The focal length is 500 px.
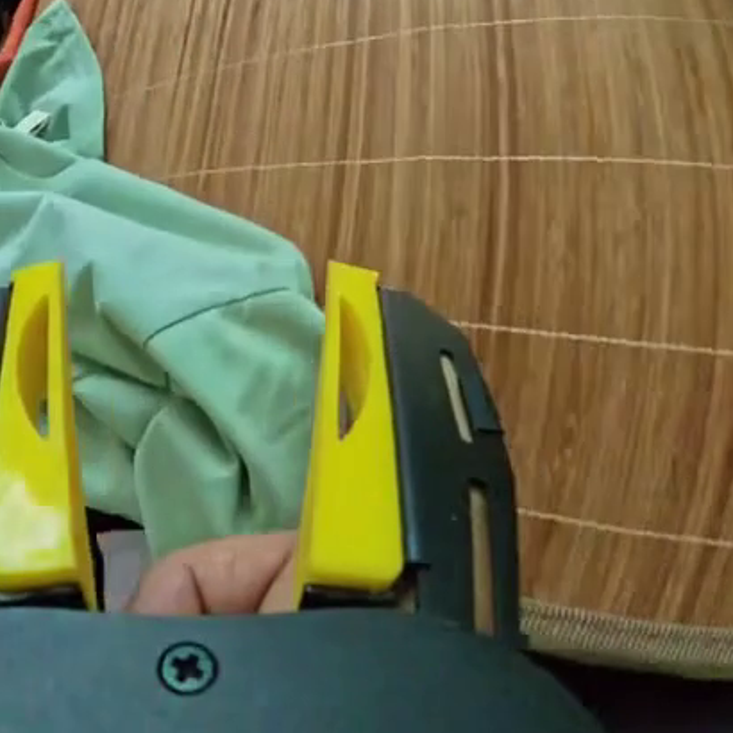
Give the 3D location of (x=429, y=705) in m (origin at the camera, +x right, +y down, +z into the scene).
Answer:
(0.010, 0.038, 0.052)

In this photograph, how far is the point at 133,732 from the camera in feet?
0.14

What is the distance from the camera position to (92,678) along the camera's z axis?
0.143 feet

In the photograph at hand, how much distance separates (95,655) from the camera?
0.04m

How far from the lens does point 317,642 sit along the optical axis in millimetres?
54

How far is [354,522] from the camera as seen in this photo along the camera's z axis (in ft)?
0.24

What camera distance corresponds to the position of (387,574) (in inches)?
2.74

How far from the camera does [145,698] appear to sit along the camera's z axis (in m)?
0.04

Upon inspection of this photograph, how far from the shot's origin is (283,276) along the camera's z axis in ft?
0.69

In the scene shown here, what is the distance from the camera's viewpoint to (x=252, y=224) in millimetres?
219
